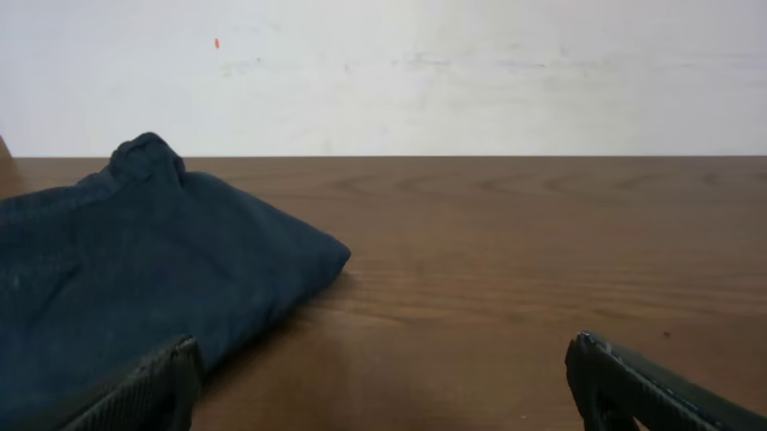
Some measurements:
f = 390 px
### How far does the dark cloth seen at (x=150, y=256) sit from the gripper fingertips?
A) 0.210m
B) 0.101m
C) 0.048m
A)

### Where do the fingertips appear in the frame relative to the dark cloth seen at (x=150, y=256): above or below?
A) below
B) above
A)

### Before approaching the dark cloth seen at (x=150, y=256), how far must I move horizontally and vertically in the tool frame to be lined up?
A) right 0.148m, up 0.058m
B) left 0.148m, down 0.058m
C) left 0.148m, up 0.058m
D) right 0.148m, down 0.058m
B)

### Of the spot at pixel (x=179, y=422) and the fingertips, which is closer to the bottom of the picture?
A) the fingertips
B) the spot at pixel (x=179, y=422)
B)

